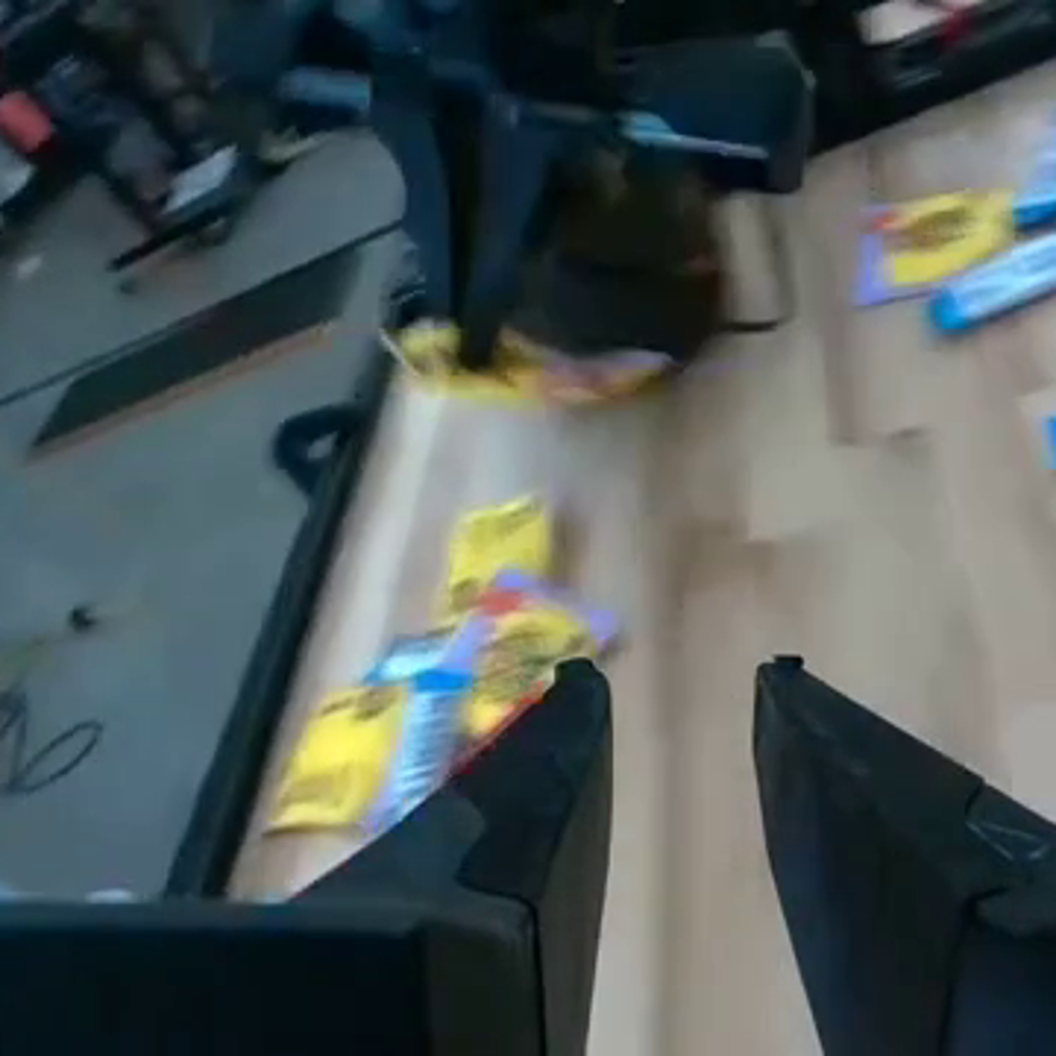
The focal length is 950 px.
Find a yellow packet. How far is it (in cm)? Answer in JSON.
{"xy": [344, 746], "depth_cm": 47.8}
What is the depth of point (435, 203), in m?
0.290
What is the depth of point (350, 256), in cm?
322.3
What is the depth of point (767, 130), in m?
0.254
